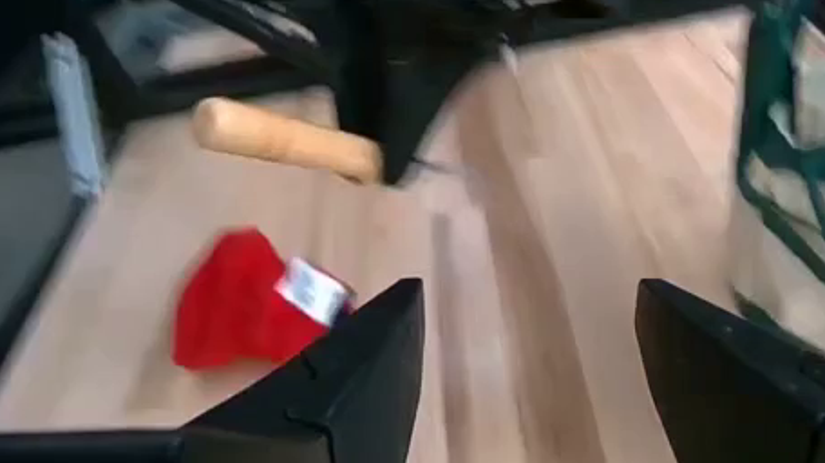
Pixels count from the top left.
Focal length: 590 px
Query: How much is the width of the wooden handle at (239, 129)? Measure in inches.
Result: 0.6 in.
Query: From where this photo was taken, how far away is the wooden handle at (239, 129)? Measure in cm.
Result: 18.8 cm.
